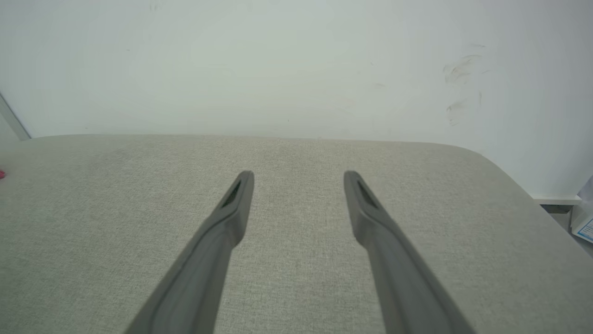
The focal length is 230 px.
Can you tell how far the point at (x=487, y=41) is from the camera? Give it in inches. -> Approximately 19.2 in.
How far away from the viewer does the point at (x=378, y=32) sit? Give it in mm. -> Approximately 503 mm.
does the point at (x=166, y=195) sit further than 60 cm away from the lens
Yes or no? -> No.
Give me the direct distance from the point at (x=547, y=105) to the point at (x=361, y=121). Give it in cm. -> Approximately 46.8 cm.
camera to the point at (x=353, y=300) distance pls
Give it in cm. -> Approximately 20.1 cm.
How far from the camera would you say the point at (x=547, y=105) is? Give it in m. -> Approximately 0.540 m.
